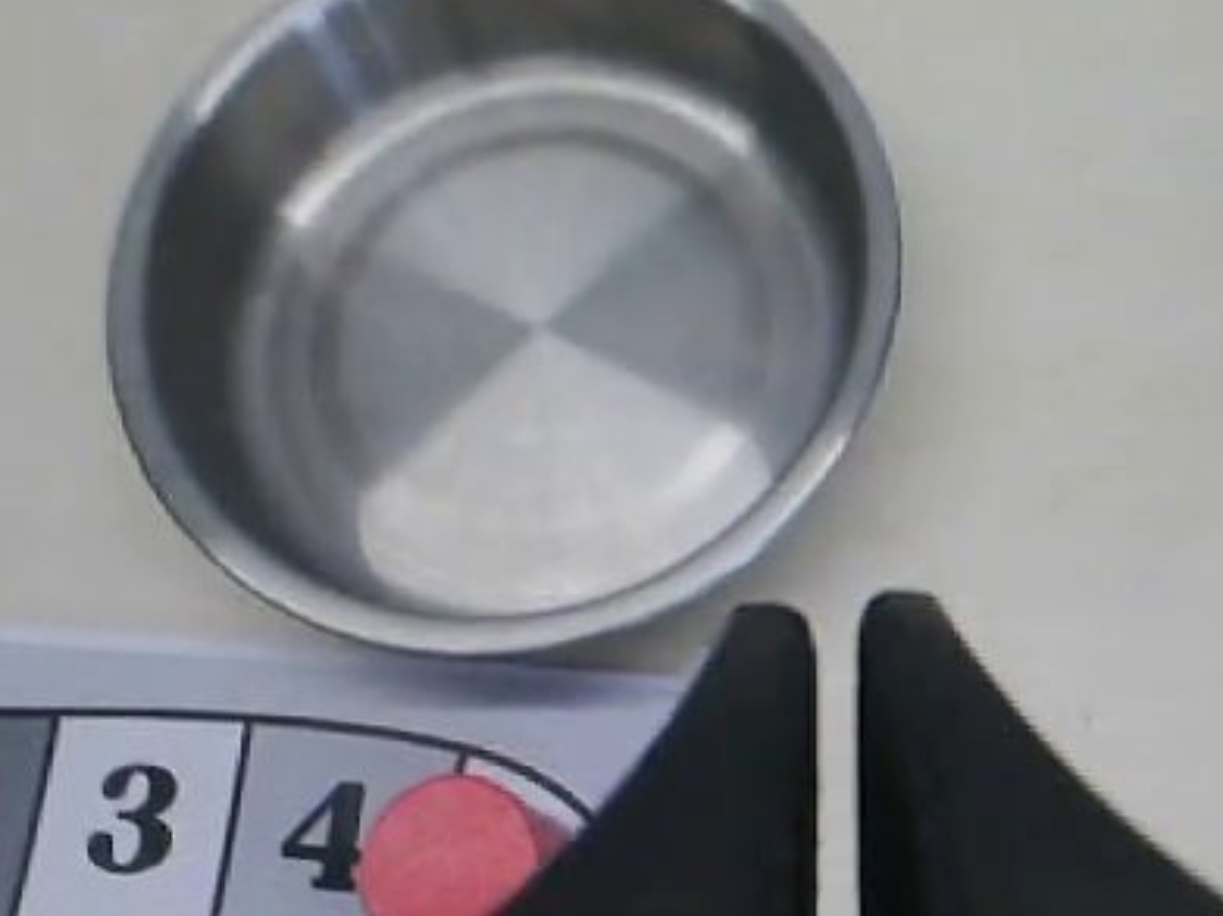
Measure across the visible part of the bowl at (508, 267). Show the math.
True size ~ 17.6 cm
Opposite edges: (111, 290), (896, 290)
Size in the image = 896 - 111 = 785 px
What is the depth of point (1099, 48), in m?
0.409
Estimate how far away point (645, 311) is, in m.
0.388
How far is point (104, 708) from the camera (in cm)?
36.0
